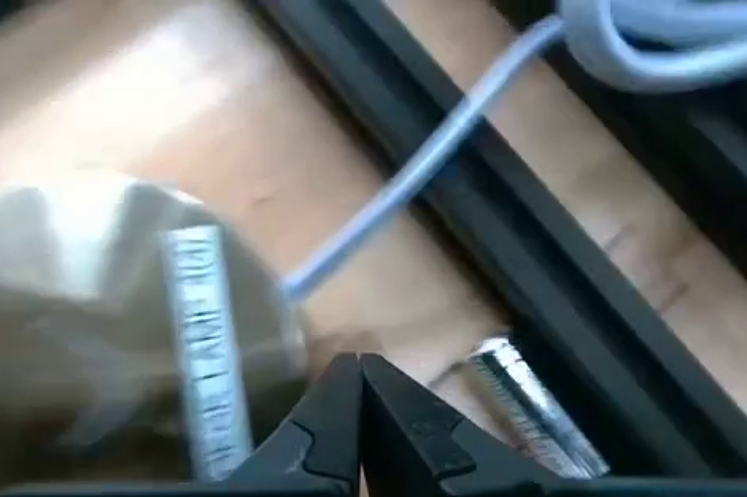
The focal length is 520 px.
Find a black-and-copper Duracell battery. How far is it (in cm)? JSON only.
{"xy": [553, 442], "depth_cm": 11.7}
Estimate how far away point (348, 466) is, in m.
0.061
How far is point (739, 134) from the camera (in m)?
0.118
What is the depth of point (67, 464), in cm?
10.2
